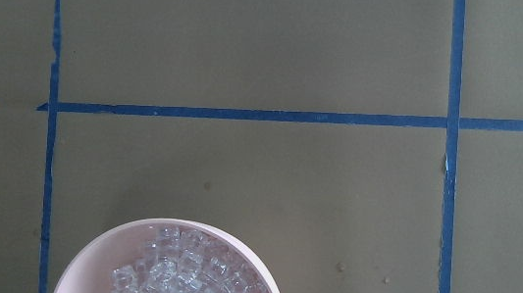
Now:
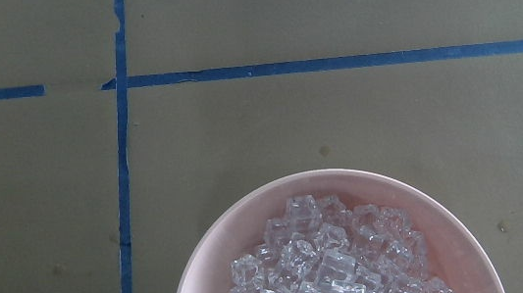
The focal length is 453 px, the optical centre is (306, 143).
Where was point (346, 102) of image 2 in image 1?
[230, 147]
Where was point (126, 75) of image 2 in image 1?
[57, 101]
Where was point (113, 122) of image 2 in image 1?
[43, 138]
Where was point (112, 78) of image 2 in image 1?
[46, 102]
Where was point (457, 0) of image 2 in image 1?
[331, 73]
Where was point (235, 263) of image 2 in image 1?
[115, 272]
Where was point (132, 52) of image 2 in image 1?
[64, 82]
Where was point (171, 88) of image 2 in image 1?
[91, 117]
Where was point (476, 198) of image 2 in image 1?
[322, 241]
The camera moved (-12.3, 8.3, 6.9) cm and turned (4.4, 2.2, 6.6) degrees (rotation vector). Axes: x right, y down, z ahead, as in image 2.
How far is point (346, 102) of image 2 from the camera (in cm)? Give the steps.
Same point in image 1: (230, 147)
Lens distortion: small
Without the rotation = (230, 147) rotated by (-4.4, -2.2, -6.6) degrees = (215, 192)
Disparity in x = 215 − 346 = -131 px
Pixels from centre = 215 − 306 = -91 px
Depth = (focal length × move right − pixels from centre × move ahead) ÷ disparity = (453 × (-12.3) − (-91) × 6.9) ÷ (-131) = (-5571.9 − (-627.9)) ÷ (-131) = -4944 ÷ (-131) = 37.7 cm
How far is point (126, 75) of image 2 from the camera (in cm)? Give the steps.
Same point in image 1: (57, 101)
Lens distortion: small
Without the rotation = (57, 101) rotated by (-4.4, -2.2, -6.6) degrees = (33, 166)
Disparity in x = 33 − 126 = -93 px
Pixels from centre = 33 − 306 = -273 px
Depth = (focal length × move right − pixels from centre × move ahead) ÷ disparity = (453 × (-12.3) − (-273) × 6.9) ÷ (-93) = (-5571.9 − (-1883.7)) ÷ (-93) = -3688.2 ÷ (-93) = 39.7 cm
